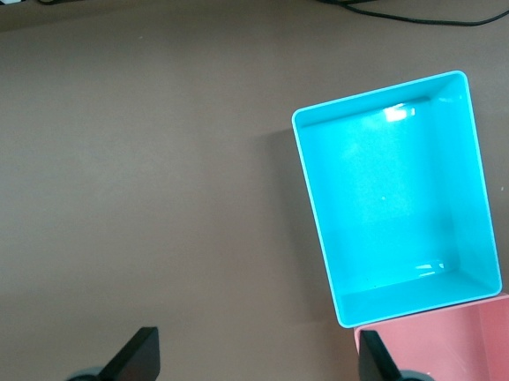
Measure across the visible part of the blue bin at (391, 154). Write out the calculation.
Physical span ≈ 25.4 cm
Edges: (315, 218), (483, 181)
Span in the image = sqrt((483 - 315)^2 + (218 - 181)^2) = 172 px
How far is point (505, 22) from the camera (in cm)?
54.0
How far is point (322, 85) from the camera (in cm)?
55.8
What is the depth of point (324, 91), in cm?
55.9
